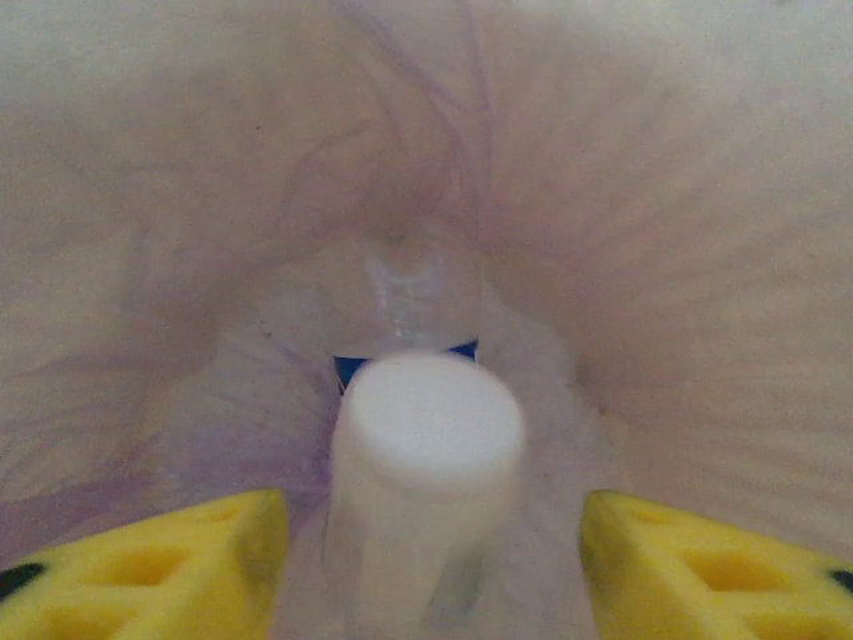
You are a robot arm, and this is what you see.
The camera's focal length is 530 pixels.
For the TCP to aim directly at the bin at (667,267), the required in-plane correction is 2.7 in to the right and 0.4 in up.
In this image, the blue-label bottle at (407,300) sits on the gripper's left.
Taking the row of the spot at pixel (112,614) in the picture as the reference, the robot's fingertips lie above it.
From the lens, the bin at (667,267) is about 6.1 in away.
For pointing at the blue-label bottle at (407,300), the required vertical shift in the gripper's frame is down.
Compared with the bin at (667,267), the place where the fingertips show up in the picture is lower.
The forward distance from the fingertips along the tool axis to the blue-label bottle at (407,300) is 4.7 in.
